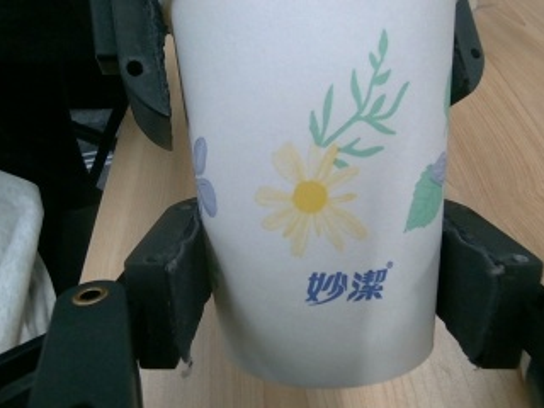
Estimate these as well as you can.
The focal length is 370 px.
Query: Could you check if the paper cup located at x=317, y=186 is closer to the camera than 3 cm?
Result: No.
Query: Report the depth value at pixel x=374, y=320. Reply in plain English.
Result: 7.0 cm or so.
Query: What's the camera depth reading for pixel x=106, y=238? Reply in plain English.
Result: It's 26.2 cm away.
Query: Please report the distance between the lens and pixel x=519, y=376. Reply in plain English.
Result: 16.8 cm.
